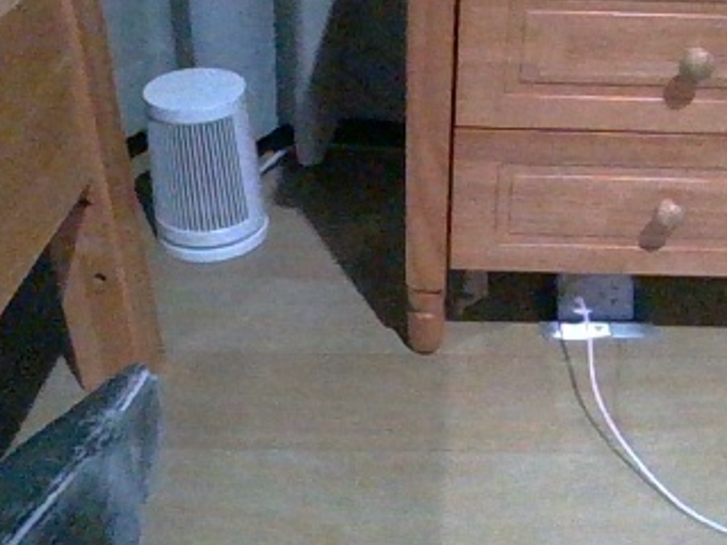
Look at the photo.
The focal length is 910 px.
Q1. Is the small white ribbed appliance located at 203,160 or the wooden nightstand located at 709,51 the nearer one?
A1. wooden nightstand

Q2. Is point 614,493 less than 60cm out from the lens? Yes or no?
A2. No

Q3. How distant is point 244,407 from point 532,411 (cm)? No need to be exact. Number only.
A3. 26

